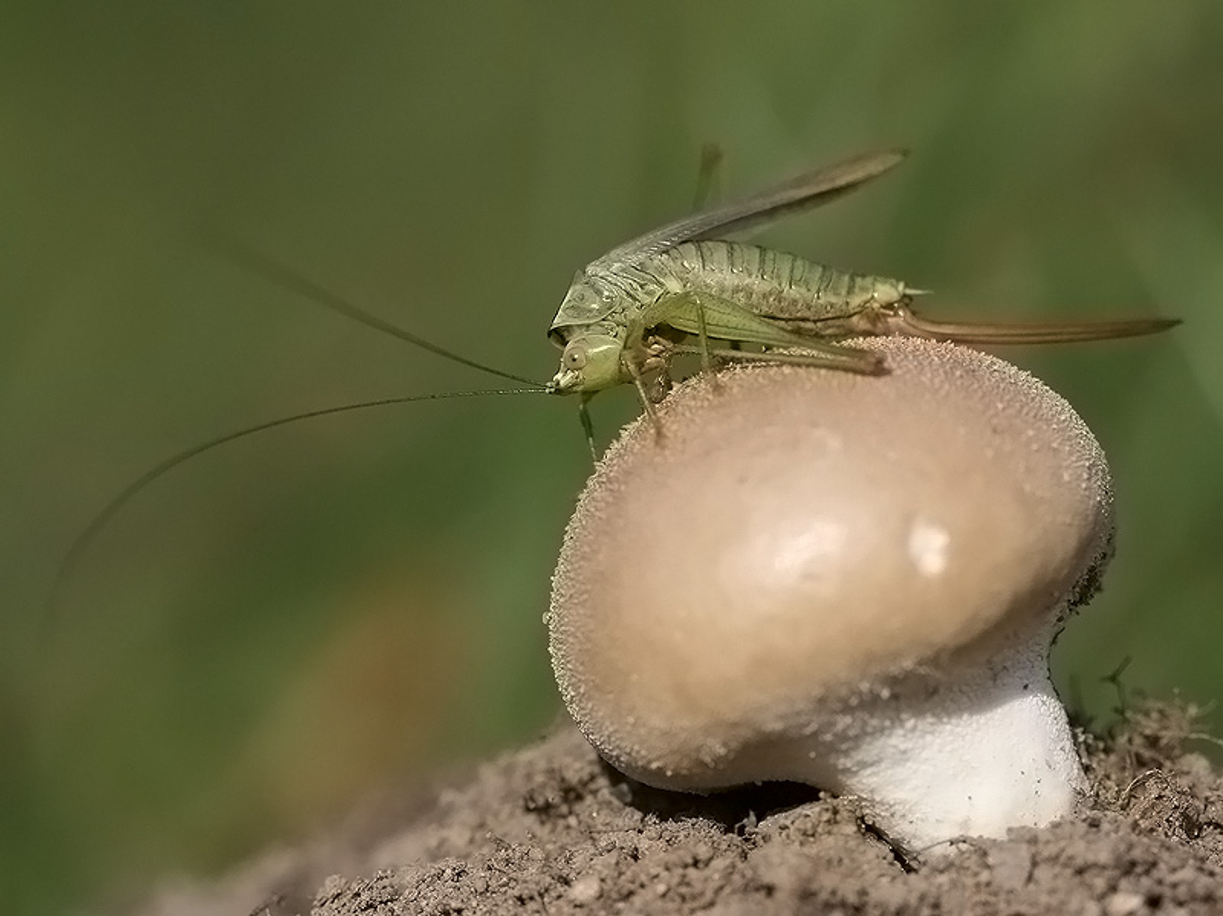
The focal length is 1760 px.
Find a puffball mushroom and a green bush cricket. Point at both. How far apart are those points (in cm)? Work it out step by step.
Puffball mushroom: pixel (841, 591), depth: about 7.7 cm
Green bush cricket: pixel (685, 311), depth: about 9.2 cm
Offset in the image plane: about 1.5 cm
Depth offset = 9.2 - 7.7 = 1.5 cm
Total distance = sqrt(offset in the image plane^2 + depth offset^2) = sqrt(1.5^2 + 1.5^2) = 2.1 cm
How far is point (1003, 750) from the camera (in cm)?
8.5
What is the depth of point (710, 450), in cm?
8.2
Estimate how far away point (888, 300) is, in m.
0.092
